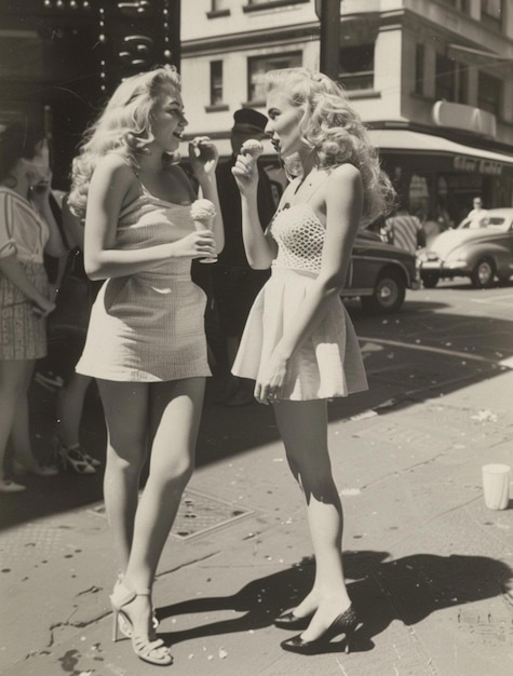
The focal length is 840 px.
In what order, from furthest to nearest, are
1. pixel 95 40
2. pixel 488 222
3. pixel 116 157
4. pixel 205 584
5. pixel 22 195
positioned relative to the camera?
pixel 488 222 → pixel 95 40 → pixel 22 195 → pixel 205 584 → pixel 116 157

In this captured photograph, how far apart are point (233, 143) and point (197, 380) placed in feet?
10.5

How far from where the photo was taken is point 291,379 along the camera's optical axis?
2.79 metres

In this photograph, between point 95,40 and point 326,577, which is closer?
point 326,577

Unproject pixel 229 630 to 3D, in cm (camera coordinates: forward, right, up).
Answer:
(296, -10, -103)

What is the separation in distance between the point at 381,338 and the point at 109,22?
580 centimetres

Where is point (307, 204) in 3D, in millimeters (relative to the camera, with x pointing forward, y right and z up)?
(2773, 168, 441)

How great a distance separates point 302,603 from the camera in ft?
9.84

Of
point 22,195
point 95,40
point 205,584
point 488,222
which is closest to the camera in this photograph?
point 205,584

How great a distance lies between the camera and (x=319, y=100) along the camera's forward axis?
2.75 metres

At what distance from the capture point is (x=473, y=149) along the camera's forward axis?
952 cm

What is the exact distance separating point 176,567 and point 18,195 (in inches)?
78.4

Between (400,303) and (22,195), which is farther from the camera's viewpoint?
(400,303)

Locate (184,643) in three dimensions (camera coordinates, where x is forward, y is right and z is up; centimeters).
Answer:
(287, -25, -104)

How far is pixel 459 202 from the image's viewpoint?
40.7 feet

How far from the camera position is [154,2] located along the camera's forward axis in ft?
17.3

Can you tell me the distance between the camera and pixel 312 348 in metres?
2.81

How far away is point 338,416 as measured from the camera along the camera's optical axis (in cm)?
621

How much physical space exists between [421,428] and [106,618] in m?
3.30

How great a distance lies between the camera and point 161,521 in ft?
9.12

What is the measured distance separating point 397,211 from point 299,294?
39.0ft

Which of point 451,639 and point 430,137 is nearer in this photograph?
point 451,639

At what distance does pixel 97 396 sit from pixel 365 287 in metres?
6.93
